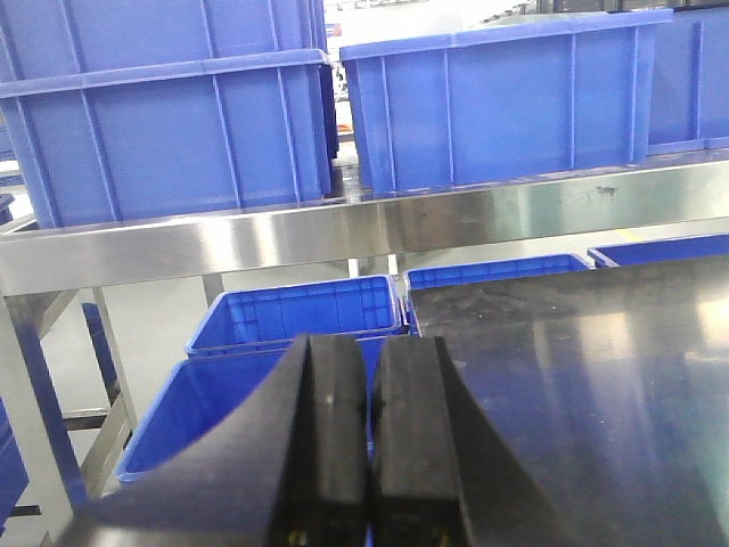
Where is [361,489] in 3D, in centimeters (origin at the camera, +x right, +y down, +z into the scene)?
(0.1, 3.5, 8.3)

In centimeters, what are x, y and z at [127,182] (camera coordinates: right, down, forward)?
(-24.3, -7.1, 60.7)

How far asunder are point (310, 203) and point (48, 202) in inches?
10.89

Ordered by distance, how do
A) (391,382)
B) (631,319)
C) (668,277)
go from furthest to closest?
(668,277) > (631,319) > (391,382)

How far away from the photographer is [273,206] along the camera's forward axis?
0.609 meters

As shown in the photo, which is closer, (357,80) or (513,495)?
(513,495)

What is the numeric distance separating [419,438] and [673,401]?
36.1 centimetres

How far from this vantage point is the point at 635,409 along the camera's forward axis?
37.4 centimetres

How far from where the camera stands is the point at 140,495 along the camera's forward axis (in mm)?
65

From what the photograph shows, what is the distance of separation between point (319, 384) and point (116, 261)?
0.534 m

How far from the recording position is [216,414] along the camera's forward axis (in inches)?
41.80

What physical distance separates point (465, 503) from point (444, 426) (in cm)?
1.8

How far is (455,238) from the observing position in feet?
1.926

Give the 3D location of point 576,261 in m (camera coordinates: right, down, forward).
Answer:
(0.504, 0.029, 1.270)

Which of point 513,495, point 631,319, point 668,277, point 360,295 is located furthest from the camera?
point 360,295

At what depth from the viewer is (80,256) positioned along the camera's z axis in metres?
0.579

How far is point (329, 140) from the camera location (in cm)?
72.1

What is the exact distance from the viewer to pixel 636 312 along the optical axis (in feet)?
1.651

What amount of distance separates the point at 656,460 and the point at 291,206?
39.9 centimetres

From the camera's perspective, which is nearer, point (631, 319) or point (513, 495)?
point (513, 495)

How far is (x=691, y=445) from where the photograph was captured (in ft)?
1.095

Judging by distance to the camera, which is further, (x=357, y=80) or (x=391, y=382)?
(x=357, y=80)

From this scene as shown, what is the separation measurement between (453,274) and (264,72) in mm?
850
